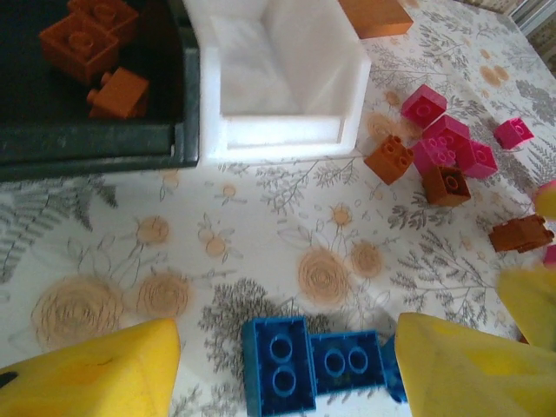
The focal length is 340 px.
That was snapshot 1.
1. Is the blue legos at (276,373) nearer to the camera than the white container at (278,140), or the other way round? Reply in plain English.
From the camera's viewpoint, the closer of the white container at (278,140) and the blue legos at (276,373) is the blue legos.
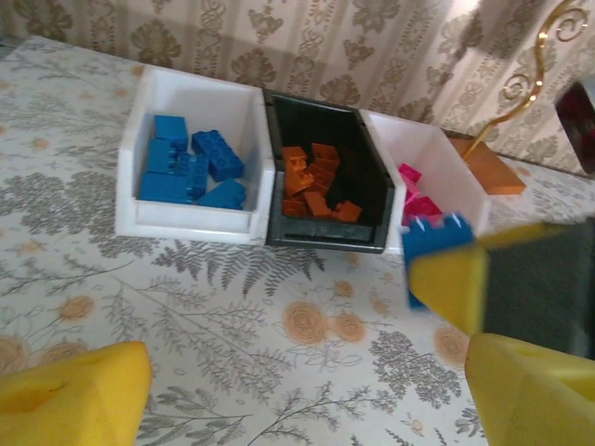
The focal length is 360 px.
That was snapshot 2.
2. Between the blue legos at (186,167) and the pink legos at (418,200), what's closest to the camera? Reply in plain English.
Of the blue legos at (186,167) and the pink legos at (418,200), the shallower in depth is the blue legos.
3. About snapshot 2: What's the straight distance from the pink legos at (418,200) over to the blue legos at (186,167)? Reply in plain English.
The blue legos at (186,167) lies at a distance from the pink legos at (418,200) of about 27.4 centimeters.
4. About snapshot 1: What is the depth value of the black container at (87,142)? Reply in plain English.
Seen from the camera, the black container at (87,142) lies at a depth of 16.9 centimeters.
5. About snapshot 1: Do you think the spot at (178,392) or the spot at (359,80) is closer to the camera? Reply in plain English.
Depth-wise, of the spot at (178,392) and the spot at (359,80), the nearer is the spot at (178,392).
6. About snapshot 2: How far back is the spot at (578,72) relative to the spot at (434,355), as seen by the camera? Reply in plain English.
The camera's distance to the spot at (578,72) is greater than its distance to the spot at (434,355) by 25.7 centimeters.
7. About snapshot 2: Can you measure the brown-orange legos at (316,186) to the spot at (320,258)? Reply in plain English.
A string stretched from the brown-orange legos at (316,186) to the spot at (320,258) would measure 8.3 centimeters.
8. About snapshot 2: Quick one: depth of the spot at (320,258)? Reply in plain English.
The spot at (320,258) has a depth from the camera of 36.4 centimeters.
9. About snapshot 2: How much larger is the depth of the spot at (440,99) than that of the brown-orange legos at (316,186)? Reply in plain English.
The difference in camera distance, the spot at (440,99) minus the brown-orange legos at (316,186), is 20.7 centimeters.
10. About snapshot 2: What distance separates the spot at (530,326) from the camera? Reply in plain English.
Looking through the camera, the spot at (530,326) is about 12.9 centimeters away.
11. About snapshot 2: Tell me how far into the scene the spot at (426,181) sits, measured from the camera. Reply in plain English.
The scene depth at the spot at (426,181) is 47.8 centimeters.
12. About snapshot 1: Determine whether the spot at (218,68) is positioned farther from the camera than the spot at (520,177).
No.
